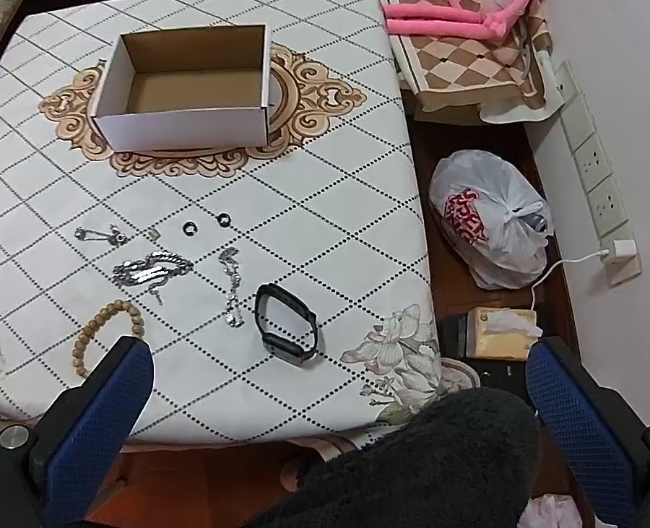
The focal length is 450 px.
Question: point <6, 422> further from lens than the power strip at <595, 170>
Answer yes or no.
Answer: No.

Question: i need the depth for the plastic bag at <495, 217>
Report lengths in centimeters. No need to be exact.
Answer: 74 cm.

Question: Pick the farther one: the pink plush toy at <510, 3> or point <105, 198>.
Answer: The pink plush toy at <510, 3>.

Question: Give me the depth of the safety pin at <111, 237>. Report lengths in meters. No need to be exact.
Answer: 0.42 m.

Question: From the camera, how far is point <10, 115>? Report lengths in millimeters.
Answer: 455 mm.

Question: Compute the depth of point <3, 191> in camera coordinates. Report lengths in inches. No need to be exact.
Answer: 17 in.

